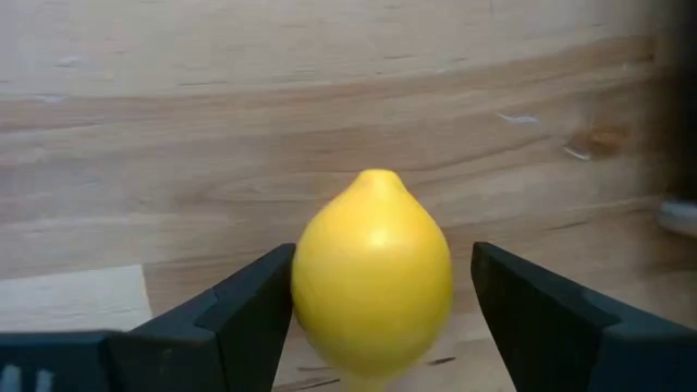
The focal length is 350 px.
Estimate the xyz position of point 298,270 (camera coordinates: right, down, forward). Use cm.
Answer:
(-1.4, 1.9, 9.2)

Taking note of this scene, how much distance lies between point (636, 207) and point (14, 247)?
21.2cm

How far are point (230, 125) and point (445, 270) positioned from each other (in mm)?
78

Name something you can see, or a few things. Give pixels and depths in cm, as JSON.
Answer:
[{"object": "lemon", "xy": [373, 272], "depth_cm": 8.4}]

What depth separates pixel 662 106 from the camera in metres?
0.125

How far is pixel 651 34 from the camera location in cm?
12.1

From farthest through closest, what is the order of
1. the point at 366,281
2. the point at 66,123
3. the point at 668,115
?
the point at 668,115, the point at 66,123, the point at 366,281

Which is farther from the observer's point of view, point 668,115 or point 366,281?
point 668,115

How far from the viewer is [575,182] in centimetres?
12.6

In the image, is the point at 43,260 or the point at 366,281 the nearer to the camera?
the point at 366,281

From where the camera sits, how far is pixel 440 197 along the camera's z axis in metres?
0.121

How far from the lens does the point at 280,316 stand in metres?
0.090

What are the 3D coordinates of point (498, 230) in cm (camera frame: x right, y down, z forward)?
(5.1, 1.1, 12.5)

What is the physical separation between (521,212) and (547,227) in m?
0.012

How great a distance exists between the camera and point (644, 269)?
13.3 centimetres

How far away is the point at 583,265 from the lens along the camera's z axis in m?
0.130

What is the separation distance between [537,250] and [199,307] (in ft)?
0.373

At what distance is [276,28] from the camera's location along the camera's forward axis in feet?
0.355
